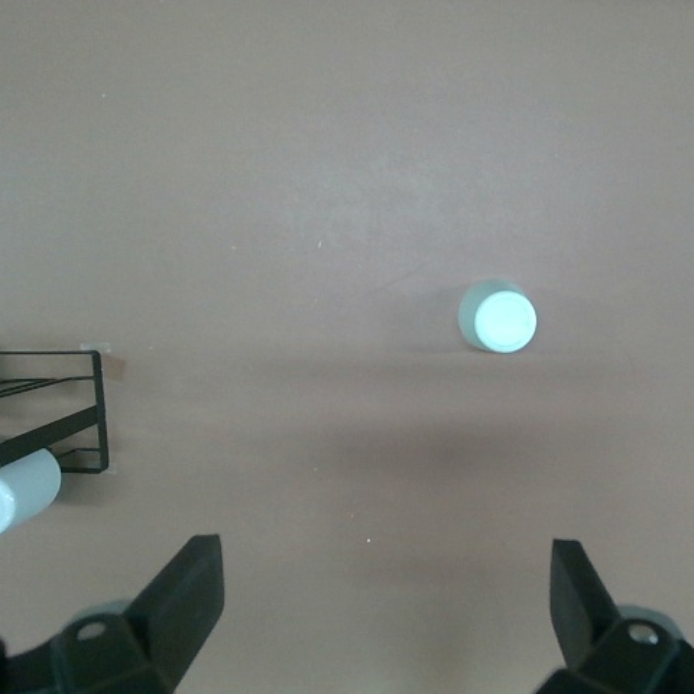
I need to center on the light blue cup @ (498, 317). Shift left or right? Right for the light blue cup @ (498, 317).
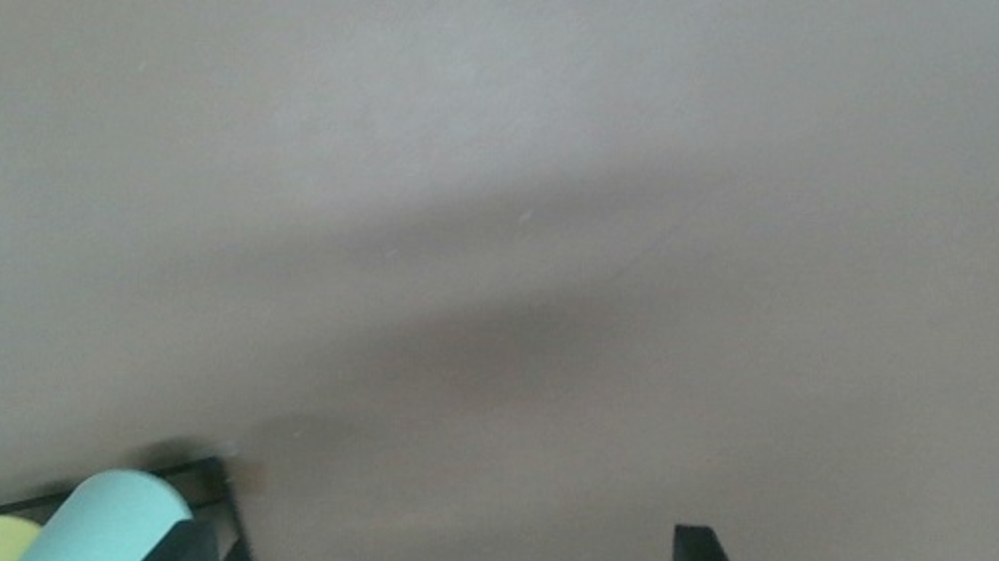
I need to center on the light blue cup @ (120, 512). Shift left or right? Left for the light blue cup @ (120, 512).
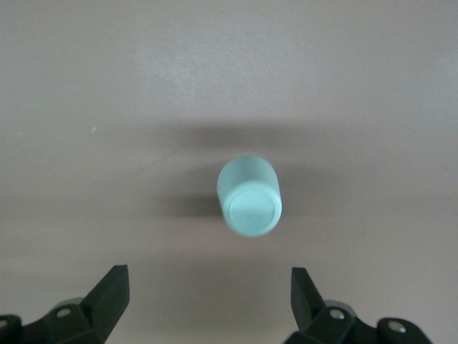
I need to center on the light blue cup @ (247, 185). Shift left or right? Right for the light blue cup @ (247, 185).
